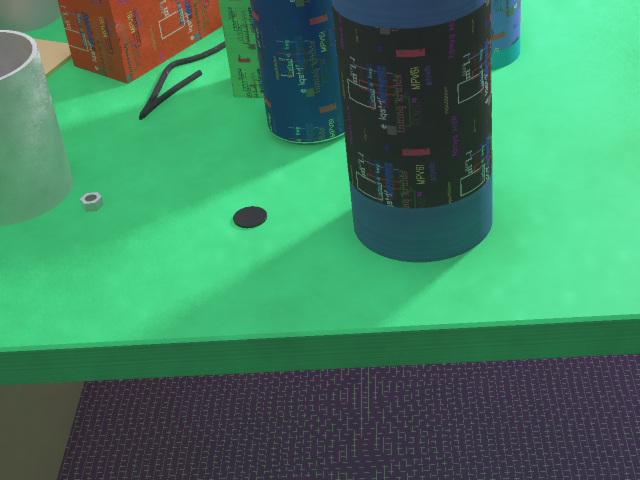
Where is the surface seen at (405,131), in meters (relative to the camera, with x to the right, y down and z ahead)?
(0.048, -0.060, 0.633)

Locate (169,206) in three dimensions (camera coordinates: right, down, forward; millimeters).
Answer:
(-101, -22, 763)

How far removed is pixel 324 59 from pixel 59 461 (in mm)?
916

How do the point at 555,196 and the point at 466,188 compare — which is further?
the point at 555,196

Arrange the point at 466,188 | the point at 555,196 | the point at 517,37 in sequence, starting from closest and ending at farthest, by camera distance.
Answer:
the point at 466,188, the point at 555,196, the point at 517,37

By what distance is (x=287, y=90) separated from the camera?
780 millimetres

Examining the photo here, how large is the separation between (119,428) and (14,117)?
89.9 cm

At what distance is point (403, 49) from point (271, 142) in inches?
9.01

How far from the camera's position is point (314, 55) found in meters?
0.76

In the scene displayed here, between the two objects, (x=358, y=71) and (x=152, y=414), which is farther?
(x=152, y=414)

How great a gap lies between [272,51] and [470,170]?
183mm

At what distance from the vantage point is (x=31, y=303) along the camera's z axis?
692 millimetres

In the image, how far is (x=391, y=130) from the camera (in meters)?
0.64

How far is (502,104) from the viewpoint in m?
0.83

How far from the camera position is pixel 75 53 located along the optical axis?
93.1cm

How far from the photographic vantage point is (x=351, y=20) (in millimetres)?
610

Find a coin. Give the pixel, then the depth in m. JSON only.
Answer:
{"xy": [250, 217], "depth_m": 0.739}

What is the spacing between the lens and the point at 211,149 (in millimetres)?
816
